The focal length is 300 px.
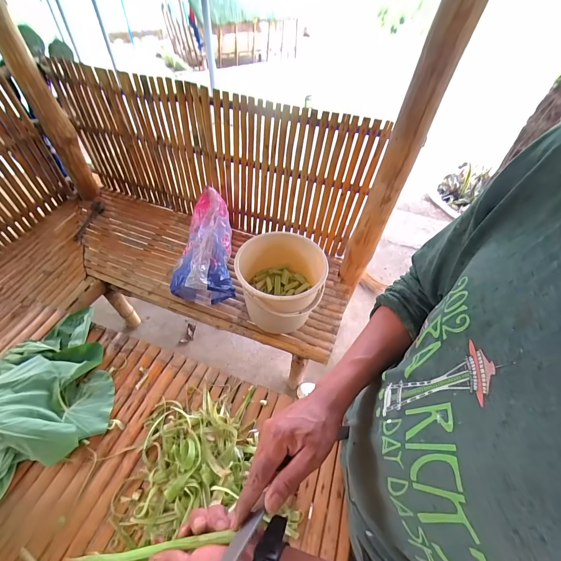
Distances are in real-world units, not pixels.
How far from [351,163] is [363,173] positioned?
0.202ft

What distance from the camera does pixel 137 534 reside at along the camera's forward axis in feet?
1.642

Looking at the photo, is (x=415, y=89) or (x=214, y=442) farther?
(x=415, y=89)

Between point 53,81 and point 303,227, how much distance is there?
1228 mm

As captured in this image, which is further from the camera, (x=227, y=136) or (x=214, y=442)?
(x=227, y=136)

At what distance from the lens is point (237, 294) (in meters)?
1.292

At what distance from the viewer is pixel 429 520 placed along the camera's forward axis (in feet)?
0.822

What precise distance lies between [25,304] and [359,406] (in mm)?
1371

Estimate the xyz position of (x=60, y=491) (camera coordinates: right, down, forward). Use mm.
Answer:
(-397, 381, 533)

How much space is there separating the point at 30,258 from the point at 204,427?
1.273 meters

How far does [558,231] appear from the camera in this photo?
0.206m

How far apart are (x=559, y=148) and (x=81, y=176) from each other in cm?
178.5

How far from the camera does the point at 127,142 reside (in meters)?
1.356

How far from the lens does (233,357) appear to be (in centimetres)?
158.2

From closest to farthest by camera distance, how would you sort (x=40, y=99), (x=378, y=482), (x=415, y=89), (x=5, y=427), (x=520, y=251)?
1. (x=520, y=251)
2. (x=378, y=482)
3. (x=5, y=427)
4. (x=415, y=89)
5. (x=40, y=99)

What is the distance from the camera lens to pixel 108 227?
145.0cm

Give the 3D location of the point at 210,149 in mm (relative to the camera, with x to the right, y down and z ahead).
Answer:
(-299, -558, 1257)

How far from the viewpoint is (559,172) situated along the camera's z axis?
216 millimetres

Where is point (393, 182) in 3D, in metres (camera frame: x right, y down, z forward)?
(0.366, -0.318, 0.955)

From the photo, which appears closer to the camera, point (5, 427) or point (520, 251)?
point (520, 251)

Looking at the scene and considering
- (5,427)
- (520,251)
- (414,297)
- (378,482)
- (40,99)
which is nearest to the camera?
(520,251)

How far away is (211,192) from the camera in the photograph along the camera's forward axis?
4.248 feet

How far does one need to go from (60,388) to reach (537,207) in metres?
0.814
